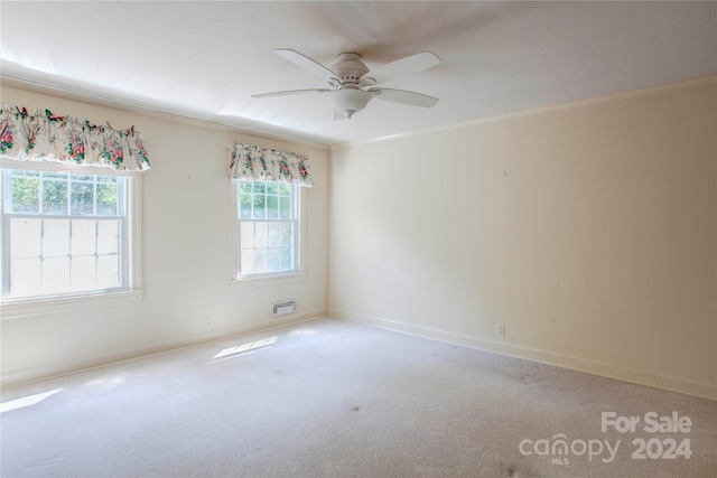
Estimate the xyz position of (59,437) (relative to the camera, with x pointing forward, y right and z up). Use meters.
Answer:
(2.37, -1.85, -1.23)

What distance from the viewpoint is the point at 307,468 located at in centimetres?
210

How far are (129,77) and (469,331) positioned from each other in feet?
12.9

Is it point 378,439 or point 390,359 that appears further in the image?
point 390,359

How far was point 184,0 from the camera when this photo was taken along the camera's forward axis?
1.93 metres

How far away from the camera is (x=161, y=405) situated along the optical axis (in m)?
2.79

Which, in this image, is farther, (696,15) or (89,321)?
(89,321)

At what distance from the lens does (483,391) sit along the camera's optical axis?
3.07 metres

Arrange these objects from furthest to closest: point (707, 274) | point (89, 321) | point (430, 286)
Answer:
point (430, 286) > point (89, 321) > point (707, 274)

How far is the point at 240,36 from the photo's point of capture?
7.50 feet

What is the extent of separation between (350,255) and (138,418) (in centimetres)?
324

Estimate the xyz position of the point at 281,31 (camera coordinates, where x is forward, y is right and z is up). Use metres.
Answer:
(2.22, -0.45, 1.20)

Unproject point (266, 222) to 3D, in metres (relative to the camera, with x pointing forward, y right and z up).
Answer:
(4.89, -1.18, 0.21)

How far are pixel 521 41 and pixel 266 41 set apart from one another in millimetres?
1564

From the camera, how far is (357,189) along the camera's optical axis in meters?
5.23

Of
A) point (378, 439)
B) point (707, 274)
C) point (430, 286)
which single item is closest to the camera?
point (378, 439)

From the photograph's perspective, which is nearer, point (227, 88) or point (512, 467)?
point (512, 467)

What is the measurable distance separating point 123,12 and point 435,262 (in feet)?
11.7

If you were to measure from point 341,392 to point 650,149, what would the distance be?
3198 millimetres

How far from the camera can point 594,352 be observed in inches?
135

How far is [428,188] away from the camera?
4520mm

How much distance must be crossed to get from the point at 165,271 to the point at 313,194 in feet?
7.19

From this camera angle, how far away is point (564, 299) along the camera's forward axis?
3602 millimetres
